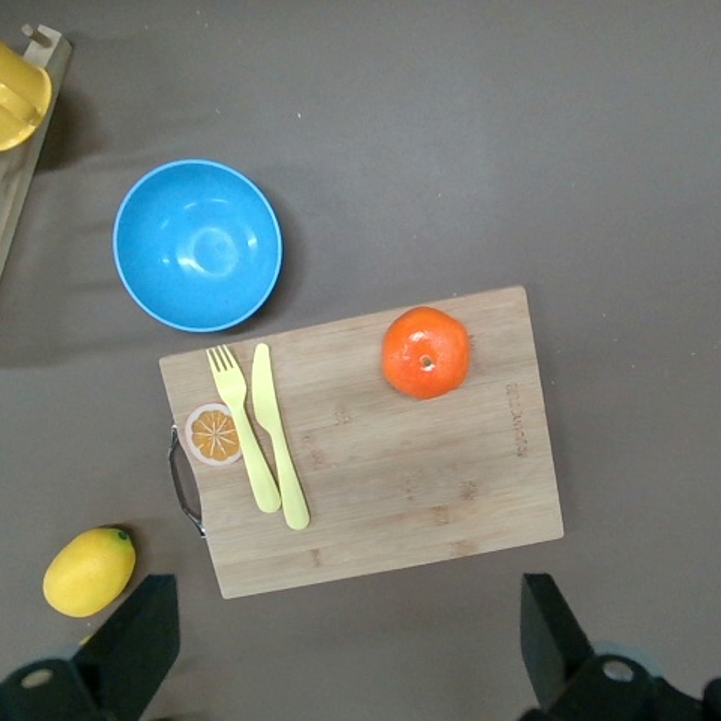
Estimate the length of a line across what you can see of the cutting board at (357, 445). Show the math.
Physical span ≈ 32.3 cm
Endpoints: (193, 475), (544, 412)
Span in the image = √((544 - 193)² + (475 - 412)²) = 357 px
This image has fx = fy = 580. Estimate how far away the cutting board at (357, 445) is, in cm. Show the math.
Depth = focal length · physical span / span in the image = 580 · 32.3 / 357 = 52.5 cm
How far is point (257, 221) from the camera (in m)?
0.483
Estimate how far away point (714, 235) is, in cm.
50.9
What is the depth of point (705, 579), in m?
0.558
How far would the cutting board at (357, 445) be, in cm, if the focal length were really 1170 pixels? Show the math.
Depth = focal length · physical span / span in the image = 1170 · 32.3 / 357 = 105.9 cm
